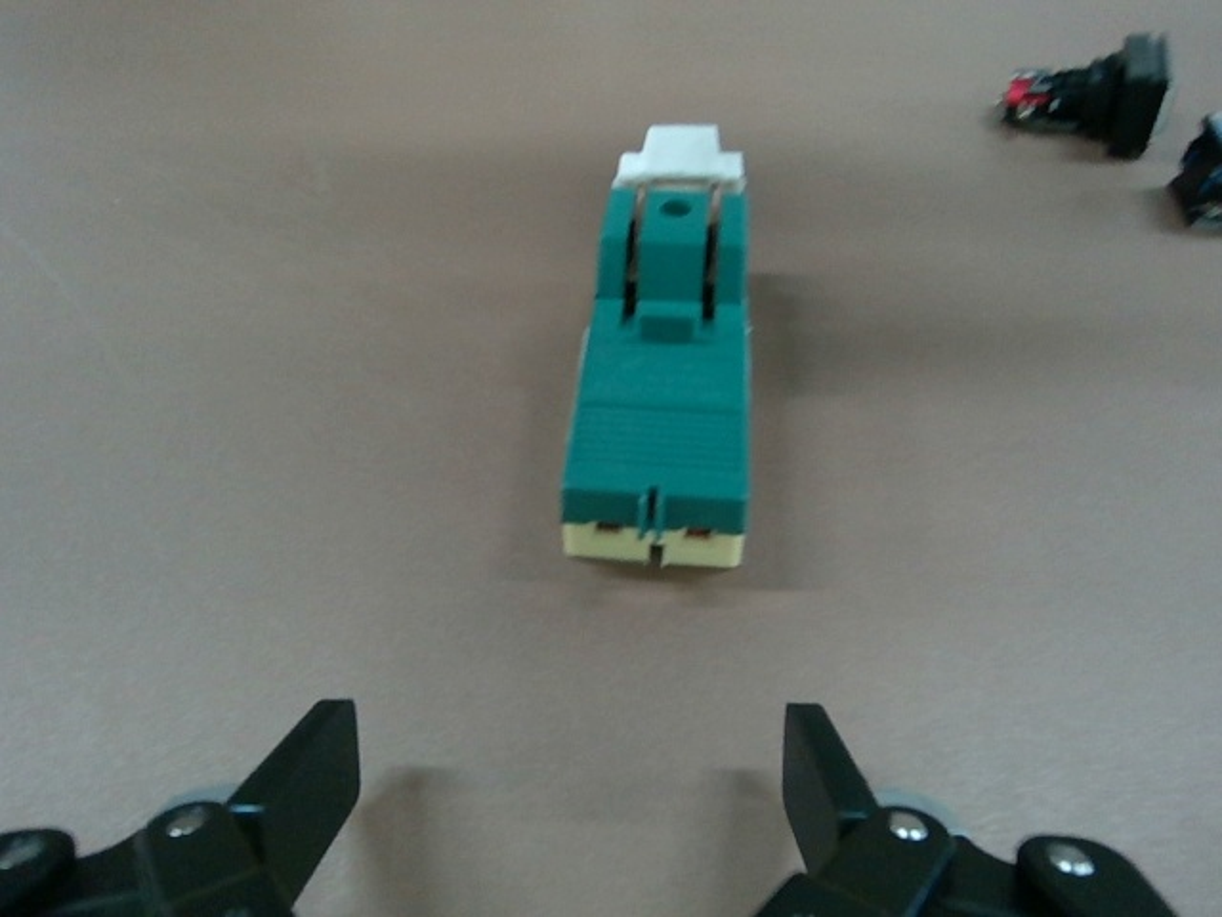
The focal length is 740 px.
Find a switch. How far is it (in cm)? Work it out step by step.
Pixel: (657, 411)
Edges: (583, 345), (749, 347)
Size in the image = sqrt((749 - 583)^2 + (347 - 345)^2) = 166 px
Real size: about 4.4 cm
Distance from the camera = focal length * real size / size in the image = 740 * 4.4 / 166 = 19.6 cm
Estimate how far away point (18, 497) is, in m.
0.21
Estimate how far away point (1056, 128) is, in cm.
33.4
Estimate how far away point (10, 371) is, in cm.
24.1
